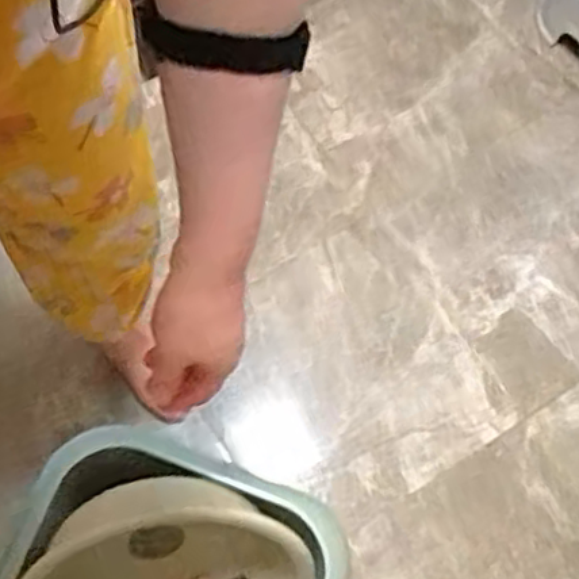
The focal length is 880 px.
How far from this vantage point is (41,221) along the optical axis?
838 mm

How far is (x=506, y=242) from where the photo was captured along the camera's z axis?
56.09 inches

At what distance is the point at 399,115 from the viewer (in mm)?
1534

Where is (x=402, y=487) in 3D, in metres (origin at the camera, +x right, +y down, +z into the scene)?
(0.162, 0.286, 1.257)

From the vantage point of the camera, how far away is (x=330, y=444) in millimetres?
1284

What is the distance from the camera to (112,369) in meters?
1.308

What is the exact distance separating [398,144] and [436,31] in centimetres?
26.9

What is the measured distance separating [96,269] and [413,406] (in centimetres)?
52.6

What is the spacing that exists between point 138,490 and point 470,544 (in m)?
0.493

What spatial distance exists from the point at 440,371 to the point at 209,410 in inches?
13.87

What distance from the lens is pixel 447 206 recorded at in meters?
1.444

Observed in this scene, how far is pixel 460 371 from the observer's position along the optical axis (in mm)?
1326

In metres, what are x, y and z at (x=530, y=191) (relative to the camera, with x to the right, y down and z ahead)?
(0.397, -0.160, 1.468)

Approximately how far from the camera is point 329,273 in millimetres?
1382

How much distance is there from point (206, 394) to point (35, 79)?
27.4 centimetres

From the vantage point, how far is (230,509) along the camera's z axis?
3.280 feet

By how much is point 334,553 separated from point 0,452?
0.546 metres

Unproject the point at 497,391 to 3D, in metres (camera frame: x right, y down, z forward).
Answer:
(0.310, 0.155, 1.319)
